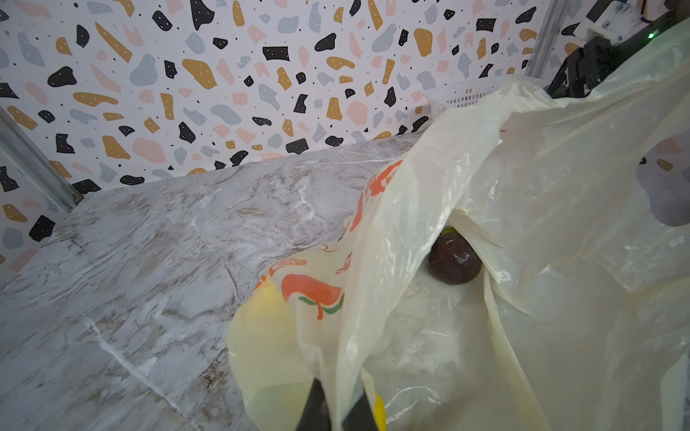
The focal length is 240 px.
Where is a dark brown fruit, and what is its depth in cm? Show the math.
Position in the image: (455, 261)
Edge pixels: (434, 277), (469, 243)
Size in pixels = √((469 - 434)² + (277 - 243)²) = 49 px
Physical size ≈ 5.6 cm
Distance = focal length · physical size / size in pixels = 240 · 5.6 / 49 = 27.4 cm
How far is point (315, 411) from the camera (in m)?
0.071
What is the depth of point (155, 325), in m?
0.303
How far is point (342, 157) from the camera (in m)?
0.580
